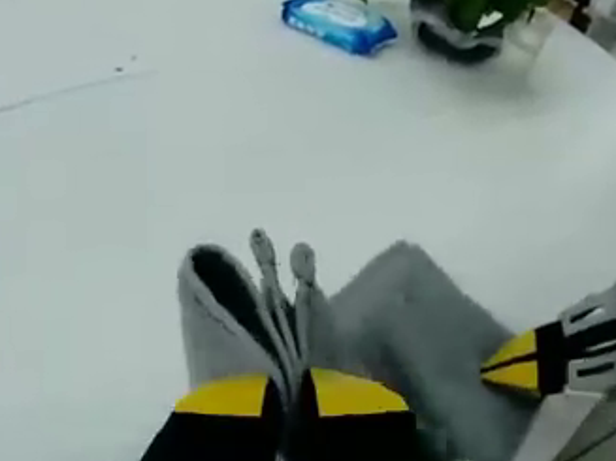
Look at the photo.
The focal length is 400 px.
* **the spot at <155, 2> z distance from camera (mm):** 574
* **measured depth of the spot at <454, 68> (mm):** 602
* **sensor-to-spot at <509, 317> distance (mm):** 319
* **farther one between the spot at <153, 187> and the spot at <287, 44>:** spot at <287, 44>
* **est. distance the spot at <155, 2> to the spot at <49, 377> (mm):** 619
